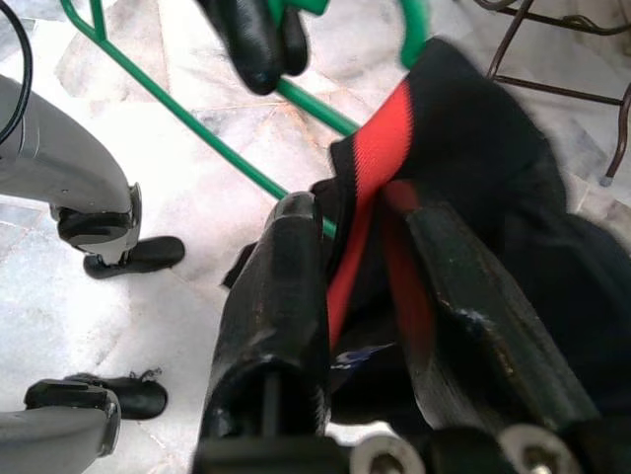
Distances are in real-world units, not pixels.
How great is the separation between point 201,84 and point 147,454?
80.6 centimetres

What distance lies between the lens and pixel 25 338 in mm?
717

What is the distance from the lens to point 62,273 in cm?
76.5

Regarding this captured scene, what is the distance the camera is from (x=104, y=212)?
45.9 centimetres

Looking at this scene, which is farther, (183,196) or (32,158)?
(183,196)

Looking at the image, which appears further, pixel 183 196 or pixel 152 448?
pixel 183 196

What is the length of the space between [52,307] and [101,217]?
1.336ft

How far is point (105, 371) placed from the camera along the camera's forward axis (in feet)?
2.36

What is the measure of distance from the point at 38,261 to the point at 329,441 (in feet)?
2.93

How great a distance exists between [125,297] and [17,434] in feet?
1.53

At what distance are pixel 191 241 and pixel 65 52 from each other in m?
0.57

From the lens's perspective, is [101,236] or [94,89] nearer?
[101,236]

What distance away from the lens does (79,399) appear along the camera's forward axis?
45.0 centimetres

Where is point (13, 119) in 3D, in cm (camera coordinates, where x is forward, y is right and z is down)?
(28.3, -21.9, -8.1)

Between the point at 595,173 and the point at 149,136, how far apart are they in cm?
113.8

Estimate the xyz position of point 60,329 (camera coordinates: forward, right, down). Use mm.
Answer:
(730, -476, 178)

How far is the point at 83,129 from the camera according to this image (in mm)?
379

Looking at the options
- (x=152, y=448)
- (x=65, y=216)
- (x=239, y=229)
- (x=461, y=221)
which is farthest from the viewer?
(x=239, y=229)

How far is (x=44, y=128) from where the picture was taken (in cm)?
32.2

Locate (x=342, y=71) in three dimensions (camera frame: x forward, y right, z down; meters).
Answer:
(1.061, 0.066, -0.431)

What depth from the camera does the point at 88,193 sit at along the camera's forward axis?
1.324 feet

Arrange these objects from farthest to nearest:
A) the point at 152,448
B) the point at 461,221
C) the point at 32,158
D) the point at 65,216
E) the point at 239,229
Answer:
the point at 239,229 → the point at 152,448 → the point at 65,216 → the point at 32,158 → the point at 461,221

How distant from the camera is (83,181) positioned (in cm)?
38.3
